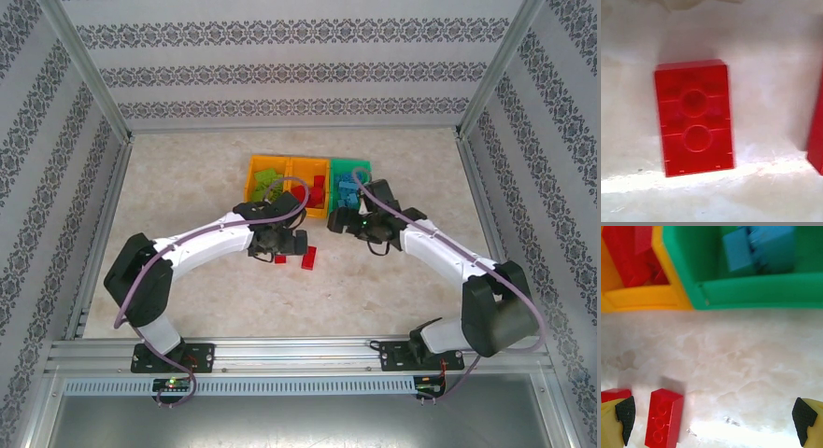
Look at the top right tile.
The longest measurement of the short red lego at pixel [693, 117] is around 49 millimeters.
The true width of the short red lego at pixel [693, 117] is 31 millimeters.
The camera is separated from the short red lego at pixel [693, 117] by 143 millimeters.
